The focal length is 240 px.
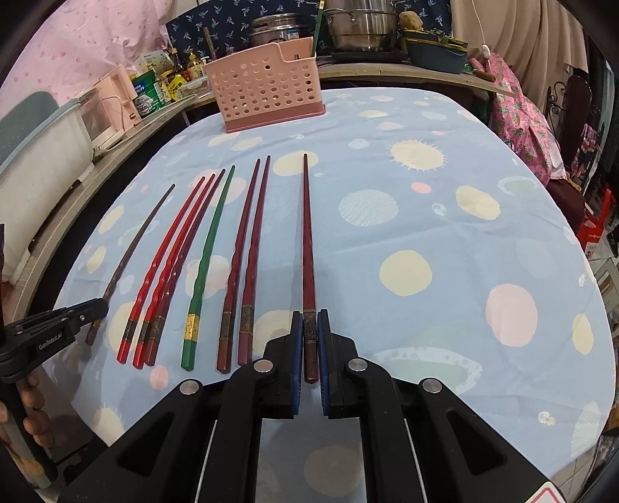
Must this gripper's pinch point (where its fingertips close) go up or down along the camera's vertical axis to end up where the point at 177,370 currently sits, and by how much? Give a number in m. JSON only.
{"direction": "down", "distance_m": 0.038}

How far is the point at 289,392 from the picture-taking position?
0.064 metres

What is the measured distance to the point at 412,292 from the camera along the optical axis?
5.48 inches

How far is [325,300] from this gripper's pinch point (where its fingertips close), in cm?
2.3

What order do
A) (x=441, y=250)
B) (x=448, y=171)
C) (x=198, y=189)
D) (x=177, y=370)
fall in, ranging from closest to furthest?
(x=177, y=370)
(x=441, y=250)
(x=448, y=171)
(x=198, y=189)

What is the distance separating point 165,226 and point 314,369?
224mm

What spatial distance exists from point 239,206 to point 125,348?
0.171 m

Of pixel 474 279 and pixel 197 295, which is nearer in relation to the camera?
pixel 474 279

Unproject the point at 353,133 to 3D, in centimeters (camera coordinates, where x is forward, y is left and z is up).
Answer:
(28.1, -5.5, 16.7)

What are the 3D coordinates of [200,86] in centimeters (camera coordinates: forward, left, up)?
(64.8, 41.0, 64.5)

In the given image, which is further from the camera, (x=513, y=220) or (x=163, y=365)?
(x=513, y=220)

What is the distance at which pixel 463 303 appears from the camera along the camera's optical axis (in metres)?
0.127

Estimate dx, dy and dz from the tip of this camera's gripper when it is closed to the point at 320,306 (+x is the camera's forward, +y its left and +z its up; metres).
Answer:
(0.017, -0.004, 0.008)

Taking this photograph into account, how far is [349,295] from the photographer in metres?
0.147

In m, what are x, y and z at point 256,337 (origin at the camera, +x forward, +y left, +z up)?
(0.140, 0.034, -0.048)

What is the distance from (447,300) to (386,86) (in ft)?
2.330

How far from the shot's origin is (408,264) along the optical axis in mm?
152

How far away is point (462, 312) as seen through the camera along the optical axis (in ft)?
0.406

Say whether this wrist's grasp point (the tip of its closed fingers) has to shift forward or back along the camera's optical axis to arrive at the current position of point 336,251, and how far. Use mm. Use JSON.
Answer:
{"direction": "forward", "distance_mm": 41}

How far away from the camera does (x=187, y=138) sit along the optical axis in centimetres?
42.9

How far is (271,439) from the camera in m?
0.100

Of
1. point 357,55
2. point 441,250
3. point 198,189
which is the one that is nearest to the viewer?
point 441,250

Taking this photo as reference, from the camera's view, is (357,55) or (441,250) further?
(357,55)

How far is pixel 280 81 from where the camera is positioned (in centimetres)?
30.3

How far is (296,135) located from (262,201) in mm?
144

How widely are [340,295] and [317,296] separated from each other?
0.047ft

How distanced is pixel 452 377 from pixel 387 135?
27.7 cm
